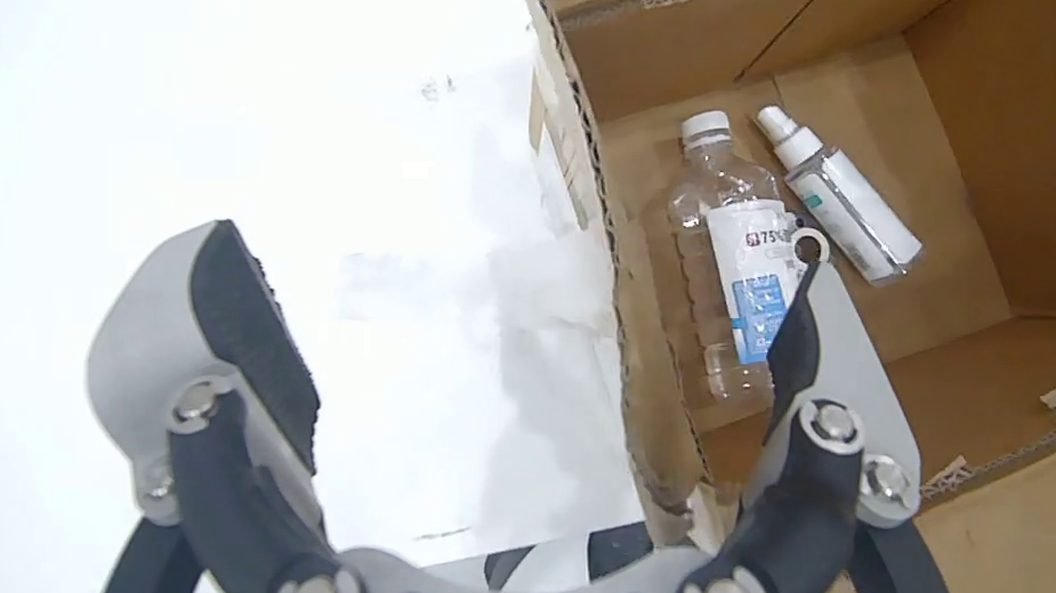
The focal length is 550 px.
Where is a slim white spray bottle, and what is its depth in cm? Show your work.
Location: (839, 200)
Opposite edges: (764, 108), (903, 274)
Size in pixels = √((903 - 764)² + (274 - 108)²) = 217 px
Physical size ≈ 13.9 cm
Distance = focal length · physical size / size in pixels = 550 · 13.9 / 217 = 35.2 cm
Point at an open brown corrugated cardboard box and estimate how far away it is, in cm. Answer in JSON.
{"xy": [972, 8], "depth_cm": 34.1}
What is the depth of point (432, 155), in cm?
38.1
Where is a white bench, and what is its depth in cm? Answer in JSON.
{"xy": [156, 32], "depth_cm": 38.5}
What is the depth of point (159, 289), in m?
0.09
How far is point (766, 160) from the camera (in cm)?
38.7
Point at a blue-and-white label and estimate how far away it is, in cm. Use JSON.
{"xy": [731, 249], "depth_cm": 31.7}
